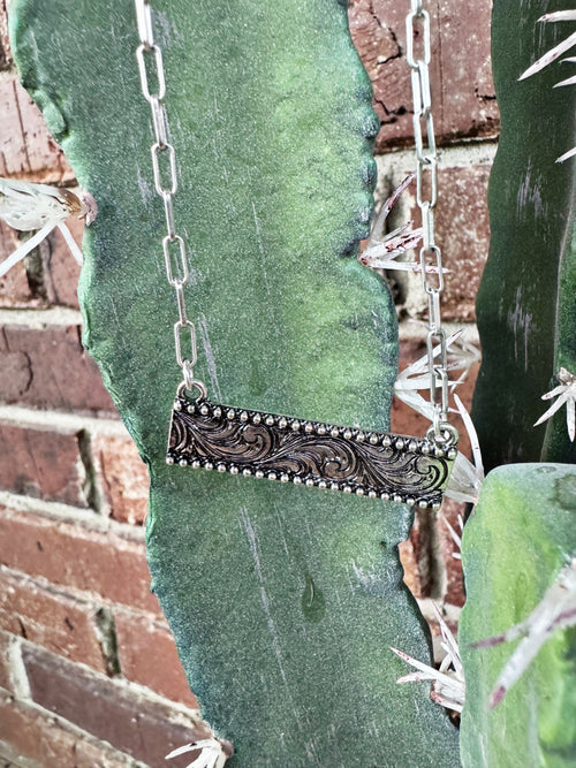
**Distance of point <407, 636> from the lens in centimetres?**
37.5 cm

**please estimate depth for the red brick at <462, 236>
(in centimetres)**
44.3 cm

**How far does the camera sit from point <507, 250> in centimetres?**
36.3 cm

**Is the camera closer to point <135, 562> than to point <381, 407>?**
No

**Give me the direct distance from the red brick at <462, 236> to point <407, 636>. (in centimetres)**
15.5 cm

**Estimate the real-world distance between point <381, 407> and point <135, 562>. (in centimetres)**
24.8 cm

